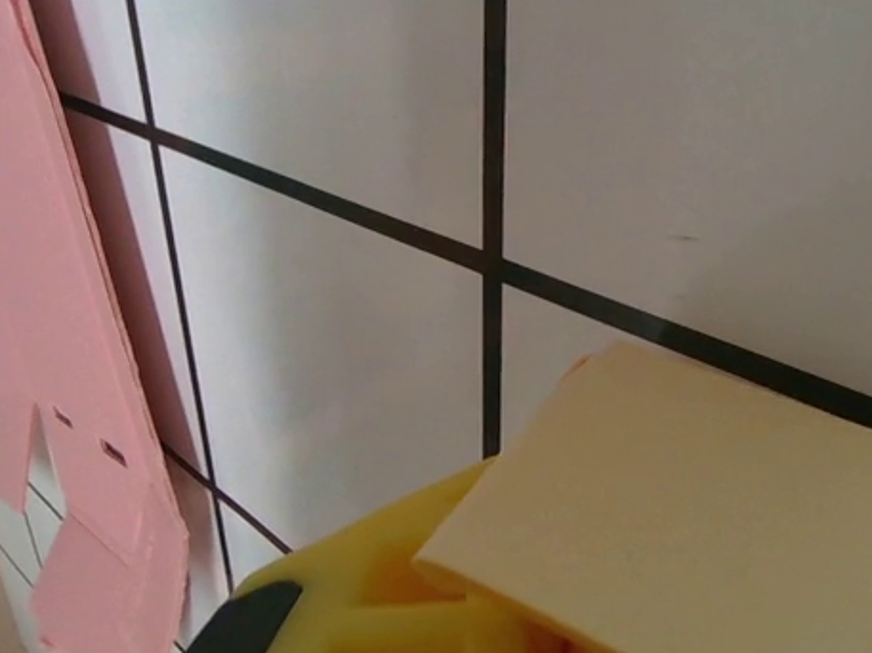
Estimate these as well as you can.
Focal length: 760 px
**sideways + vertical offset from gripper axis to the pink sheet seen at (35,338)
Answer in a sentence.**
To line the gripper up with the pink sheet seen at (35,338) in its own frame, it should move 7.2 in to the left and 3.1 in down.

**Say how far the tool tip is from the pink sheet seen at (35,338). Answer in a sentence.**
Distance from the claw tips to the pink sheet seen at (35,338) is estimated at 9.7 in.

